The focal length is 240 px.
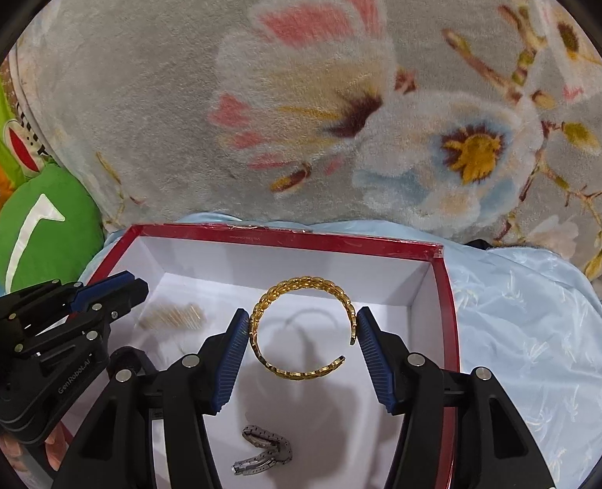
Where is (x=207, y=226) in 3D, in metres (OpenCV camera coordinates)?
(-0.086, -0.017, 0.212)

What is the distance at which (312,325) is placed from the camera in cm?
22.4

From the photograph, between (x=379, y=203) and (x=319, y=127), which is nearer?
(x=319, y=127)

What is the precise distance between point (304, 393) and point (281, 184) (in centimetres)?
21.6

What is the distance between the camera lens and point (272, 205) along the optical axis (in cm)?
29.6

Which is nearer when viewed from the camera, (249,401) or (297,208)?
(249,401)

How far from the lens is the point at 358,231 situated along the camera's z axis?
278mm

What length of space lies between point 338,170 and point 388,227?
0.09 metres

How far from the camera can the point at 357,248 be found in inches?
7.18

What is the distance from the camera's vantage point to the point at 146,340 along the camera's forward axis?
0.739 ft

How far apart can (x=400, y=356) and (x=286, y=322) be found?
168 mm

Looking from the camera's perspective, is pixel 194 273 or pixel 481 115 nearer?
pixel 481 115

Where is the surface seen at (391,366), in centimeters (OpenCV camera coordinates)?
(3.0, 4.0, 6.9)

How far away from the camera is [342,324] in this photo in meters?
0.22

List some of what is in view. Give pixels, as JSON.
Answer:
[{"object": "silver metal band", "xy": [265, 444]}, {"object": "open gold link bracelet", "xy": [302, 283]}, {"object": "small pale gold chain", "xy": [174, 316]}]

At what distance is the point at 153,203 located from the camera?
1.061 ft

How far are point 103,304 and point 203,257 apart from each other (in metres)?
0.14

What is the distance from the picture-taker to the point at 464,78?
12.6 cm
